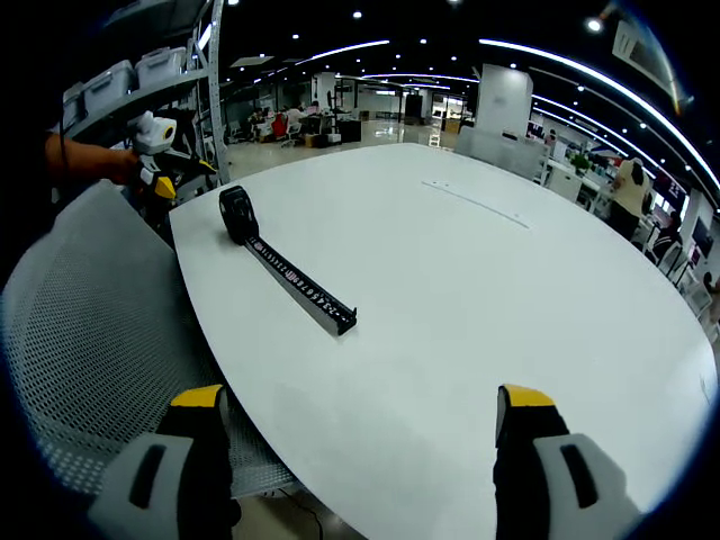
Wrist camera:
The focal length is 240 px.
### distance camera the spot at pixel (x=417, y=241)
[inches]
14.1 inches.

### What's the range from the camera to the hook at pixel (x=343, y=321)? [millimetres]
226 millimetres.

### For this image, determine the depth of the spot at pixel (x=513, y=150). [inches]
32.8 inches.

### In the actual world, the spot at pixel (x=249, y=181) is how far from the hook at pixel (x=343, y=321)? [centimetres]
57.8 centimetres.

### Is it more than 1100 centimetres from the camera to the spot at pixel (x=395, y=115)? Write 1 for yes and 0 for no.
0

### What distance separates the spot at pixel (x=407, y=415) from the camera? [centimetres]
16.8 centimetres.

